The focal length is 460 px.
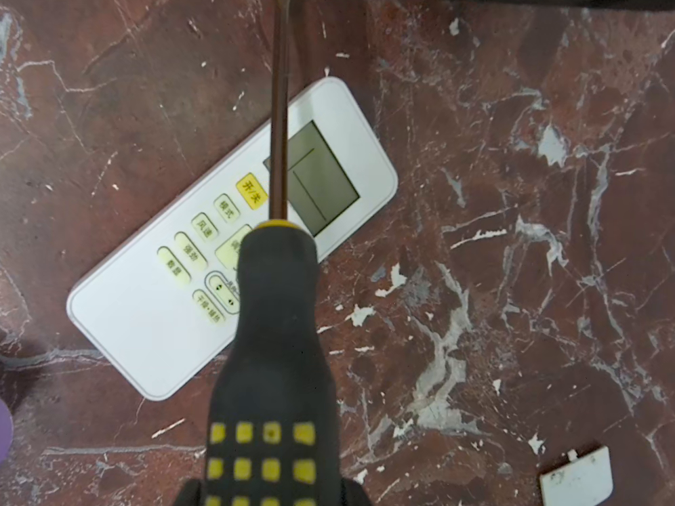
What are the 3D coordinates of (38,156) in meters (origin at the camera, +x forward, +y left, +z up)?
(0.151, 0.109, 0.033)

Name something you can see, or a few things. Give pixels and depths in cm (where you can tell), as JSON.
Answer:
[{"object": "loose white battery cover", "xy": [575, 483], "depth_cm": 30.0}, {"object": "screwdriver", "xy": [269, 364]}]

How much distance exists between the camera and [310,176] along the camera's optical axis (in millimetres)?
179

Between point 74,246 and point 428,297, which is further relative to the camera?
point 428,297

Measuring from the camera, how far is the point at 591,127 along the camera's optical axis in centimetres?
25.4

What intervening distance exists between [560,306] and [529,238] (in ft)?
0.15

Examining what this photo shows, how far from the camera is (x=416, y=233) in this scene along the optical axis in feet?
0.74

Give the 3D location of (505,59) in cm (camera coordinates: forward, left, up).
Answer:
(22.4, -7.5, 8.4)

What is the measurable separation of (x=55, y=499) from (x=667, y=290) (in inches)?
13.40

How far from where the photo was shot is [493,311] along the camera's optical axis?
0.25m

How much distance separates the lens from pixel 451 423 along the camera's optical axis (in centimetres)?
25.9

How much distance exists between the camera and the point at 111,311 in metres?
0.16

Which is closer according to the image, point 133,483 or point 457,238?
point 133,483

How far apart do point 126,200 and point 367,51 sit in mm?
115

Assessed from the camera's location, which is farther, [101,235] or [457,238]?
[457,238]

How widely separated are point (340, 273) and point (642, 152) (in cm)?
17.9

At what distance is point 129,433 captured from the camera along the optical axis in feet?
0.61

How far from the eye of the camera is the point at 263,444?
6.8cm
